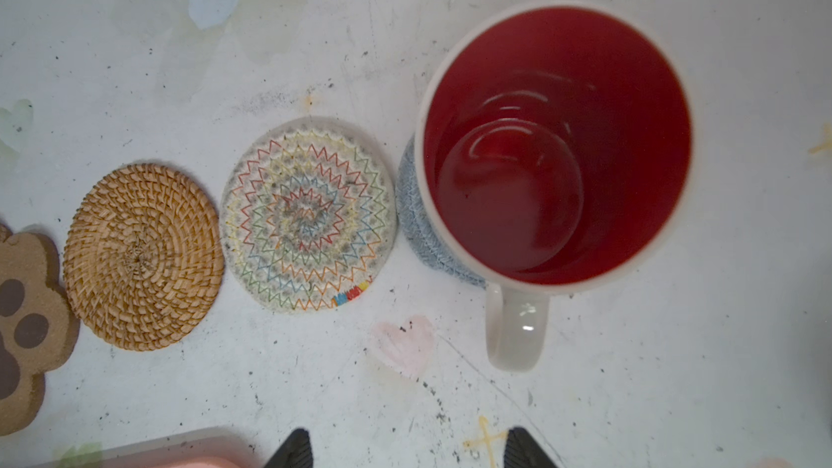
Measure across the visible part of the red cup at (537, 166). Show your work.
Physical size: about 8.0 cm
Edge pixels: (439, 66), (634, 266)
Size in the image = sqrt((634 - 439)^2 + (266 - 66)^2) = 279 px
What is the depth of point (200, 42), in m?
0.212
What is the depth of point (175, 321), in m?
0.200
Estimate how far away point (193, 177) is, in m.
0.208
